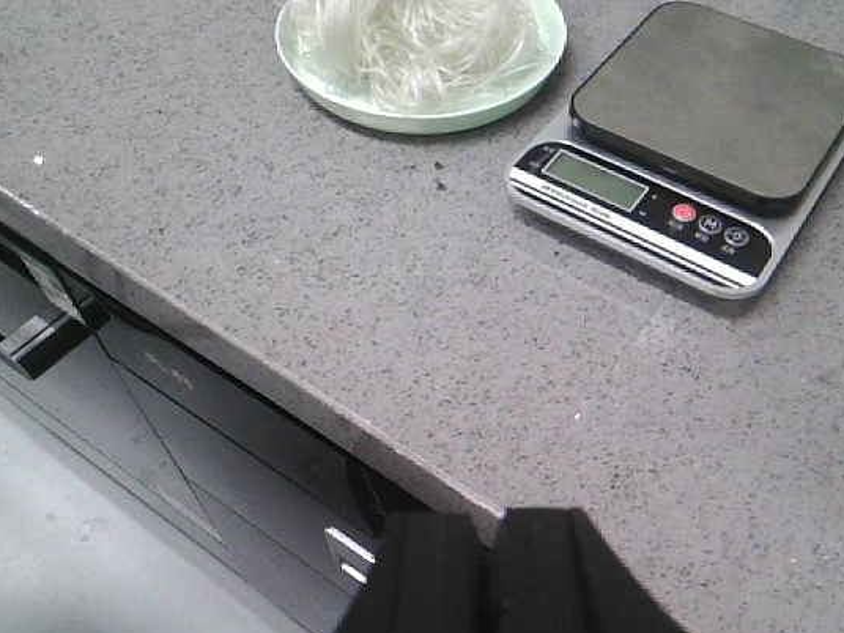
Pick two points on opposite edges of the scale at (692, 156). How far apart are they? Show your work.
True span ≈ 14.0 cm
Edges: (585, 82), (816, 197)
Span in the image = sqrt((816 - 585)^2 + (197 - 82)^2) = 258 px
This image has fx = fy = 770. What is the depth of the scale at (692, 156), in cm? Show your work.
Depth = focal length * true span / span in the image = 770 * 14.0 / 258 = 41.8 cm
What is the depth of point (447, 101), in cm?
45.3
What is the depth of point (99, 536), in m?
1.134
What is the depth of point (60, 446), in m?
1.217
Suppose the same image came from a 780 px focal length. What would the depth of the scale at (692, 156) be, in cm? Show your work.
Depth = focal length * true span / span in the image = 780 * 14.0 / 258 = 42.3 cm
